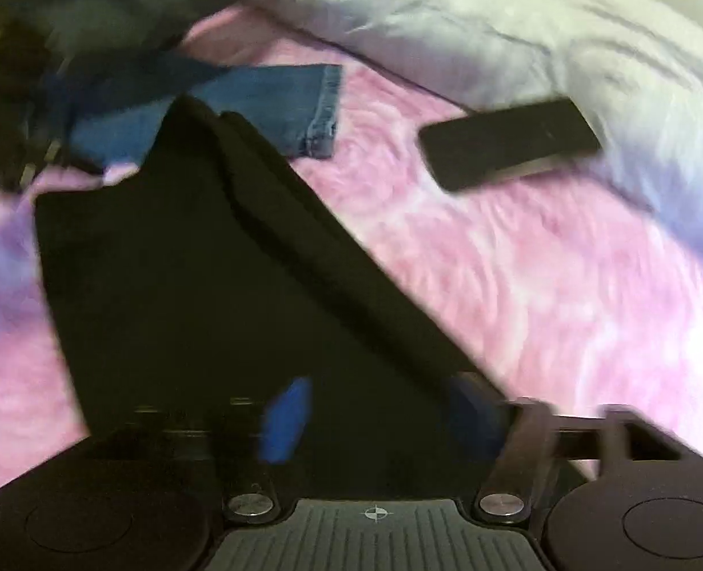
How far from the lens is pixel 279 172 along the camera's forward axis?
300 mm

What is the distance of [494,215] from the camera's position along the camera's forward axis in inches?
11.98

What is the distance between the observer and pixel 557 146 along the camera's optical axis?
32.4 centimetres

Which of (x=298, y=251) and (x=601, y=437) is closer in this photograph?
(x=601, y=437)

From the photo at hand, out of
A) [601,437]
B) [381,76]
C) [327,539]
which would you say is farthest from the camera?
[381,76]

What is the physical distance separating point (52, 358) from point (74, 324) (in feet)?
0.090

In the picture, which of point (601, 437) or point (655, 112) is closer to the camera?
point (601, 437)

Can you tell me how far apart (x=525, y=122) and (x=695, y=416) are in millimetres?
282

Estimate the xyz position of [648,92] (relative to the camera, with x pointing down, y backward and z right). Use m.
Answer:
(-0.190, -0.311, 0.286)

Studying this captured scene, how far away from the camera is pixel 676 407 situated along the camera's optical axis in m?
0.222

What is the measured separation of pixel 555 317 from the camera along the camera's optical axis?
0.258 m

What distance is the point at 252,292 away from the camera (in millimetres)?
257

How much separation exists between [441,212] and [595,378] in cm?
15.9

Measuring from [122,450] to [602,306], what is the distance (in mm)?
294

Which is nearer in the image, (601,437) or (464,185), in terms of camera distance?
(601,437)

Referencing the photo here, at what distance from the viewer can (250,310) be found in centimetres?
24.8

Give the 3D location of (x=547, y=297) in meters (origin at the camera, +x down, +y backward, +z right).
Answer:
(0.008, -0.266, 0.131)

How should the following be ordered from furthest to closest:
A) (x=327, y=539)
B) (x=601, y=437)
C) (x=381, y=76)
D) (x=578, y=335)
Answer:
(x=381, y=76)
(x=578, y=335)
(x=601, y=437)
(x=327, y=539)

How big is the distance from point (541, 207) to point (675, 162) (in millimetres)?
162

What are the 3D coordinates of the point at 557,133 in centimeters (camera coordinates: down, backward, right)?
(-13.4, -32.8, 17.9)

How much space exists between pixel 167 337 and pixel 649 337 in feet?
1.057

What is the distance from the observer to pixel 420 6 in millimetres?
380

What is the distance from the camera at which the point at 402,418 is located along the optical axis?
0.196 m
